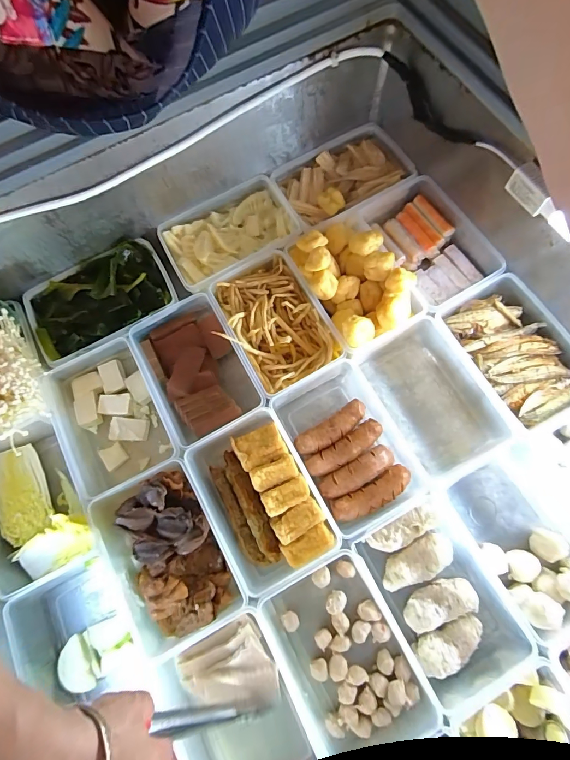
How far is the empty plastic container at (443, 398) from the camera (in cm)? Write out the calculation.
Endpoints: (396, 335), (481, 465)
Real span ≈ 20.3 cm
Span in the image = sqrt((481 - 396)^2 + (465 - 335)^2) = 155 px
Focal length ≈ 380 px
Distance = focal length * real span / span in the image = 380 * 20.3 / 155 = 49.8 cm
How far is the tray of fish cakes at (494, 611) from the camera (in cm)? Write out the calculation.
Endpoints: (365, 543), (458, 713)
Real span ≈ 22.4 cm
Span in the image = sqrt((458 - 365)^2 + (713 - 543)^2) = 194 px
Distance = focal length * real span / span in the image = 380 * 22.4 / 194 = 43.9 cm
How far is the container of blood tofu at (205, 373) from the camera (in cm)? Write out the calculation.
Endpoints: (167, 317), (225, 425)
Real span ≈ 16.7 cm
Span in the image = sqrt((225 - 167)^2 + (425 - 317)^2) = 123 px
Distance = focal length * real span / span in the image = 380 * 16.7 / 123 = 51.6 cm
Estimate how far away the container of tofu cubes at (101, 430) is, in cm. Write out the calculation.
Endpoints: (79, 357), (133, 477)
Real span ≈ 17.8 cm
Span in the image = sqrt((133 - 79)^2 + (477 - 357)^2) = 132 px
Distance = focal length * real span / span in the image = 380 * 17.8 / 132 = 51.2 cm
